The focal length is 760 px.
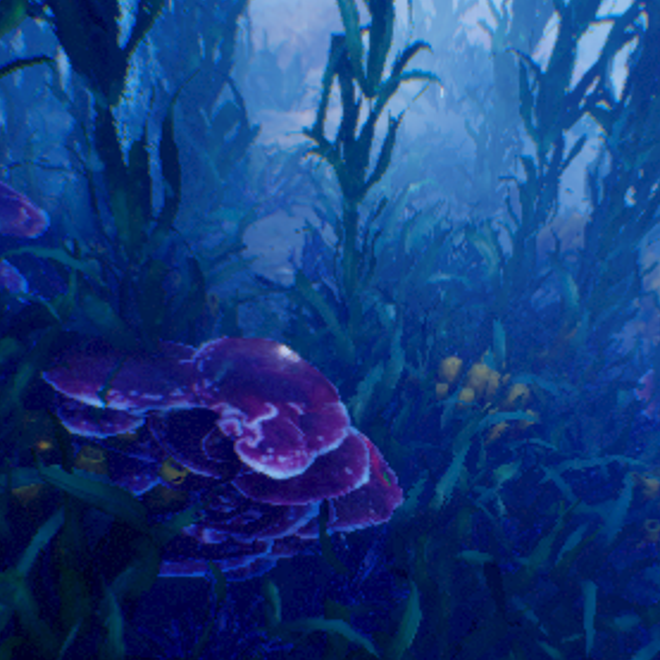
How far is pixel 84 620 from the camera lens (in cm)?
326

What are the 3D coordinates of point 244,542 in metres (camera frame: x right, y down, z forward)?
(-0.44, 1.15, 4.05)

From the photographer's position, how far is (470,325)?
270 inches

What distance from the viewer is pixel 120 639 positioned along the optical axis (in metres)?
3.12

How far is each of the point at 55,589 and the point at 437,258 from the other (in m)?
5.51

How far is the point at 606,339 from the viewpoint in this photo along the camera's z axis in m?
7.25

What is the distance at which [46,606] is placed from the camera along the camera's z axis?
357cm

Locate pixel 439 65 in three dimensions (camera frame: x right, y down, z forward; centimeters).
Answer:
(208, -462, 1451)

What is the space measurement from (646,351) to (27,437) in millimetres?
6728

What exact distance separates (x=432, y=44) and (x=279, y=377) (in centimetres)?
1213

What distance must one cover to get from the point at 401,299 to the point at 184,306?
254cm

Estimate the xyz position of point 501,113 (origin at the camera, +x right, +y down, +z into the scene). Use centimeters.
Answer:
(217, -259, 971)

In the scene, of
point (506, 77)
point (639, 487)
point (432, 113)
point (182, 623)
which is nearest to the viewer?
point (182, 623)

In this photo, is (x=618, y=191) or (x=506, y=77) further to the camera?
(x=506, y=77)

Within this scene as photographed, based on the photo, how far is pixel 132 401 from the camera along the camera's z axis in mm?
3872

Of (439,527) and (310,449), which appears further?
(439,527)

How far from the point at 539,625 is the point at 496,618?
1.12 ft

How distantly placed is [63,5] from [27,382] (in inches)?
63.2

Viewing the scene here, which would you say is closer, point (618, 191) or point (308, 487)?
point (308, 487)

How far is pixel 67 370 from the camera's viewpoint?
13.3 ft

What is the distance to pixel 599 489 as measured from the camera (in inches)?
228

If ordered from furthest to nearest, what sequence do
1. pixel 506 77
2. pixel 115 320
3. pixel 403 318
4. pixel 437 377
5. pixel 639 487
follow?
pixel 506 77
pixel 403 318
pixel 437 377
pixel 639 487
pixel 115 320

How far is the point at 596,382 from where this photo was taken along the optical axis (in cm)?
703
